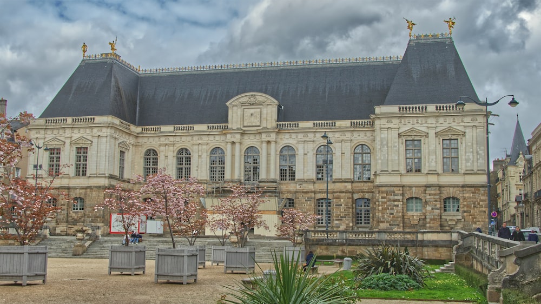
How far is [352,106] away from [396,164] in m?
7.69

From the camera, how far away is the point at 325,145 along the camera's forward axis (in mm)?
50281

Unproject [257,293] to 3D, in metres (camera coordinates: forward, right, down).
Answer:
(10.86, -0.23, 2.43)

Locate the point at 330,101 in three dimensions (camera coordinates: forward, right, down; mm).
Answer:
(52344, 4956, -4193)

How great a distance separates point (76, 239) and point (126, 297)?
1079 inches

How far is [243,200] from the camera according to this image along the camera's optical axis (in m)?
46.2

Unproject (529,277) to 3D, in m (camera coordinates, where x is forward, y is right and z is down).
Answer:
(13.32, 5.47, 2.65)

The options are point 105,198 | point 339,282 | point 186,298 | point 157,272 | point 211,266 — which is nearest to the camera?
point 339,282

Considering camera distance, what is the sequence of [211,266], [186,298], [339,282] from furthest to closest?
[211,266] > [186,298] > [339,282]

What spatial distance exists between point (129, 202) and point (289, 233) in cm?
1068

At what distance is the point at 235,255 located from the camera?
23.9 metres

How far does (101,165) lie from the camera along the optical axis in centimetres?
4972

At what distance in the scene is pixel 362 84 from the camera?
172ft

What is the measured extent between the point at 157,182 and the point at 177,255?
348 inches

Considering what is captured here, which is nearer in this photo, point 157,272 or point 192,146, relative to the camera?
point 157,272

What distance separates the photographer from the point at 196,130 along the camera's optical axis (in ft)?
173

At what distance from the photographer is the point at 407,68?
1938 inches

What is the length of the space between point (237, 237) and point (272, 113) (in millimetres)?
19863

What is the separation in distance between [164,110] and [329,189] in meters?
16.5

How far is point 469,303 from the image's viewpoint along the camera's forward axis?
15336mm

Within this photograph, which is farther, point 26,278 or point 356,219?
point 356,219

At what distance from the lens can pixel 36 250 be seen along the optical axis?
57.8 ft
